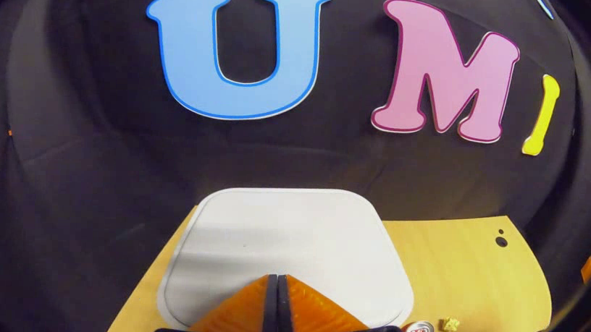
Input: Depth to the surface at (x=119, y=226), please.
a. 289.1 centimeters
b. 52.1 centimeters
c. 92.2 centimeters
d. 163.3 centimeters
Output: b. 52.1 centimeters
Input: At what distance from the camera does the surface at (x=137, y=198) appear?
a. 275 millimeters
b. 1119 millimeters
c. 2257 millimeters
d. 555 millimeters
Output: d. 555 millimeters
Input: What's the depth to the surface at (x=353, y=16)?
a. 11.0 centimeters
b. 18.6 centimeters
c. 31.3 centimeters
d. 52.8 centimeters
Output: c. 31.3 centimeters
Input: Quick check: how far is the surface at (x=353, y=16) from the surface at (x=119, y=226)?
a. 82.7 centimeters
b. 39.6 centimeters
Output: a. 82.7 centimeters
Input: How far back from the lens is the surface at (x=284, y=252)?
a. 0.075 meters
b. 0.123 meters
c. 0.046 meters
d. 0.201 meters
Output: d. 0.201 meters
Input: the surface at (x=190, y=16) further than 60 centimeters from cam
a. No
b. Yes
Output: a. No
